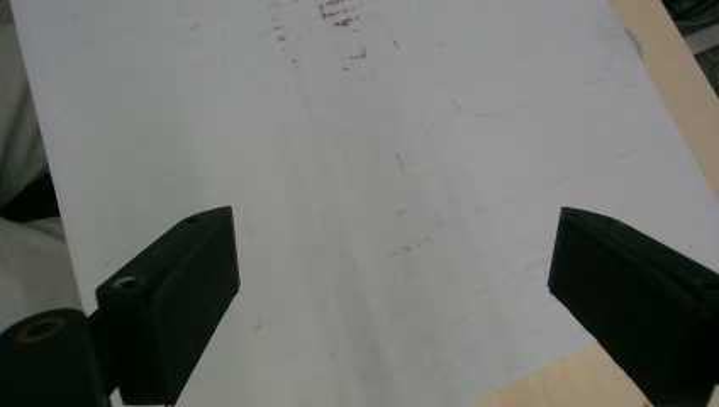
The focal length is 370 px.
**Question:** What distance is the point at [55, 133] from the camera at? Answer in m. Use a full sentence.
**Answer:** The point at [55, 133] appears at a camera distance of 0.258 m.

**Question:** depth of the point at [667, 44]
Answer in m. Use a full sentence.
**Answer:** The point at [667, 44] is at a depth of 0.365 m.

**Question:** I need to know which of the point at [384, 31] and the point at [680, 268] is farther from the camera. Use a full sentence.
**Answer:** Comparing how far the point at [384, 31] and the point at [680, 268] are from the camera, the farther is the point at [384, 31].

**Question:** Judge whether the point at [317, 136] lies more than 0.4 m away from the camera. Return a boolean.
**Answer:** false

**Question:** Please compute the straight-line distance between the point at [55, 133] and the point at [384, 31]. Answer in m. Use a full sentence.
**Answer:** Taking depth into account, the point at [55, 133] and the point at [384, 31] are 0.261 m apart.

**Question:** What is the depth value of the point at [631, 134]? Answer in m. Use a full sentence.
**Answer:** Along the camera's viewing axis, the point at [631, 134] is 0.325 m out.

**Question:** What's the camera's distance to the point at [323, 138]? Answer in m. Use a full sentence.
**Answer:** From where the picture was taken, the point at [323, 138] is about 0.285 m away.

